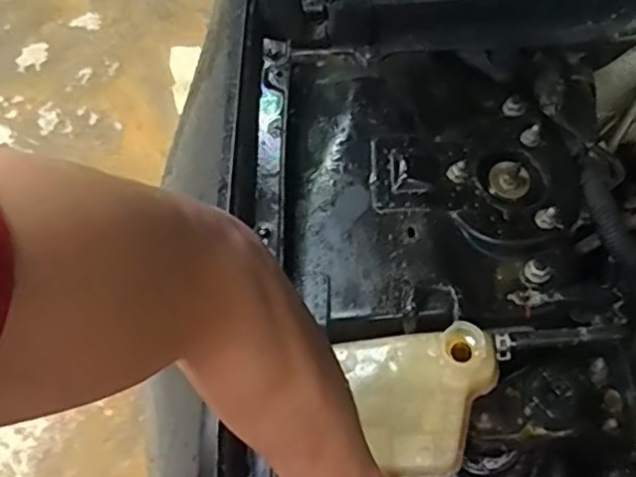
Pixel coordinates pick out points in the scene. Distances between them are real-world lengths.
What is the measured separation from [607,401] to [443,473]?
0.238 metres

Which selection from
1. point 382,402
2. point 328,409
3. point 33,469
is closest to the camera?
point 328,409

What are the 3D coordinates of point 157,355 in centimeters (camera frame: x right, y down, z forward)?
(-6.5, 4.8, 27.1)

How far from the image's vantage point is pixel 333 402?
37.1 centimetres

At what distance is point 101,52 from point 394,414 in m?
1.839

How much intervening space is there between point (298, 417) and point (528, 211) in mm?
368

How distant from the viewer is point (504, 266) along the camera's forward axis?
617mm

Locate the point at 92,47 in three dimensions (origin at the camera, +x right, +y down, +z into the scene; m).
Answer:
(-0.724, -0.616, 2.083)

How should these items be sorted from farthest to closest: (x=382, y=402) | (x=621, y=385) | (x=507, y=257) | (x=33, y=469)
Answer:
(x=33, y=469)
(x=621, y=385)
(x=507, y=257)
(x=382, y=402)

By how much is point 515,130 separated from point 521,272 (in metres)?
0.162

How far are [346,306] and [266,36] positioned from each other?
0.325m

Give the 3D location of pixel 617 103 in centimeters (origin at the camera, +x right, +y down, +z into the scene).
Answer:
(44.9, -20.2, 92.0)

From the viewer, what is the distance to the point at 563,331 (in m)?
0.562

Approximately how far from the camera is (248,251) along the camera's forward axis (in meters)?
0.321

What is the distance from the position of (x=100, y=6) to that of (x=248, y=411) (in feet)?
7.357

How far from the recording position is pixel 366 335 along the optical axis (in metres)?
0.594

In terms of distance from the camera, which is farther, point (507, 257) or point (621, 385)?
point (621, 385)

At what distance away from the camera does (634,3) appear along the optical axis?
671mm

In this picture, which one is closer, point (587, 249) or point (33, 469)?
point (587, 249)

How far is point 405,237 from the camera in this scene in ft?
2.018

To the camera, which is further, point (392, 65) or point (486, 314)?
point (392, 65)

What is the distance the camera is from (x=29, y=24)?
2304 millimetres

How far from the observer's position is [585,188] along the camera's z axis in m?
0.629
